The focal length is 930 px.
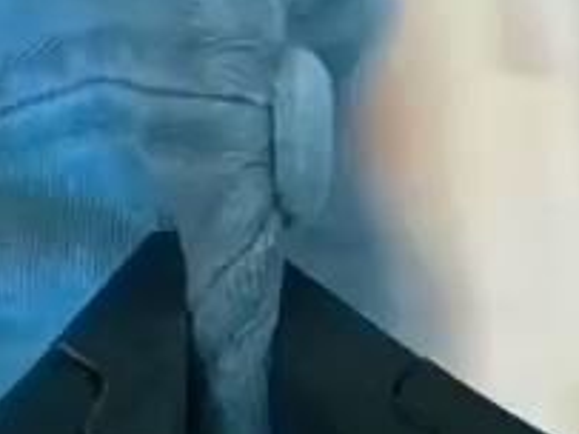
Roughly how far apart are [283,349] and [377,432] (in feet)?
0.05

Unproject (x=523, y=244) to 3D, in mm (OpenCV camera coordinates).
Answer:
(85, 9, 365)

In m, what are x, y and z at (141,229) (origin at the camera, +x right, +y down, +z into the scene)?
(-0.019, 0.002, 0.114)

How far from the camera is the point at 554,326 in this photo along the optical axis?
0.37m

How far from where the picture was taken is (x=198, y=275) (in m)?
0.10

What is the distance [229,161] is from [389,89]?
0.22m

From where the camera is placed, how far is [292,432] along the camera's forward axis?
78mm

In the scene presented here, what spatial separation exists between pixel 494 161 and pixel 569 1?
101mm

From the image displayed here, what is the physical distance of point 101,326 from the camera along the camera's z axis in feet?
0.26

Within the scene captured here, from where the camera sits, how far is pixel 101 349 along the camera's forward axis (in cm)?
7.5

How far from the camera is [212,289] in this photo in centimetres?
9.7

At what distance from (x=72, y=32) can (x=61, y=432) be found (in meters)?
0.07

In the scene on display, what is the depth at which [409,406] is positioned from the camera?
0.07 metres

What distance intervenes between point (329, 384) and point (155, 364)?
0.53 inches

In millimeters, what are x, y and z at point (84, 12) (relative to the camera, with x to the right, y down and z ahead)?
(-27, -27, 117)

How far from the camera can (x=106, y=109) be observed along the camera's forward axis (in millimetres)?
115

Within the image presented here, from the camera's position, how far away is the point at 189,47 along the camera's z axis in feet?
0.38
